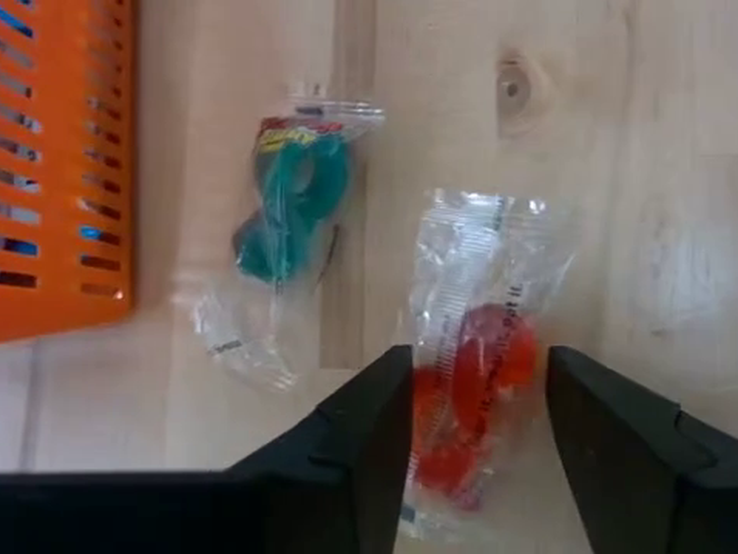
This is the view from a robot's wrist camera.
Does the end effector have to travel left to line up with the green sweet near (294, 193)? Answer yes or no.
yes
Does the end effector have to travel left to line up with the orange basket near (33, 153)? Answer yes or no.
yes
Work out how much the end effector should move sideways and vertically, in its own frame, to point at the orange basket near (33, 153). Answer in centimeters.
Move 9.9 centimeters left and 4.5 centimeters up.
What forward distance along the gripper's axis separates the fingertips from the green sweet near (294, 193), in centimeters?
Still 1.9 centimeters.
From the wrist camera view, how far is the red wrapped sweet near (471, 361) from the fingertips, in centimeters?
It's 0.5 centimeters.
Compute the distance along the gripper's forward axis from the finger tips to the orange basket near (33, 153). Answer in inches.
0.6 inches forward.
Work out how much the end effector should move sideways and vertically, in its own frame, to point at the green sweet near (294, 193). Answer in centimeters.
Go 4.4 centimeters left and 3.5 centimeters up.
